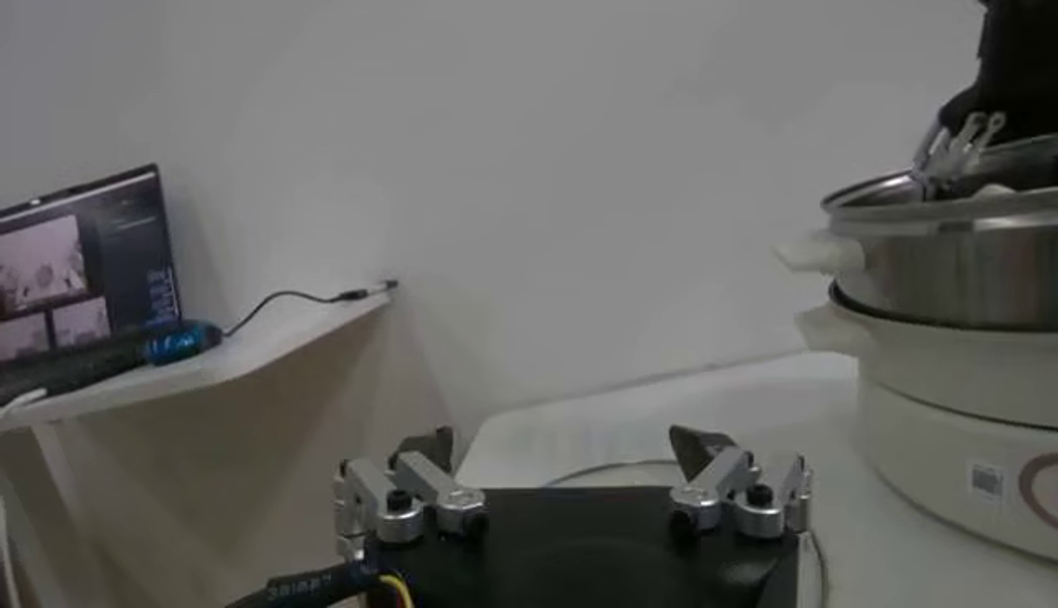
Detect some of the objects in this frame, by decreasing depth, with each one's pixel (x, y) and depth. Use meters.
- laptop: [86, 271]; 0.775 m
- white shelf: [288, 326]; 0.593 m
- white electric cooker: [962, 425]; 0.314 m
- metal steamer pot: [984, 255]; 0.278 m

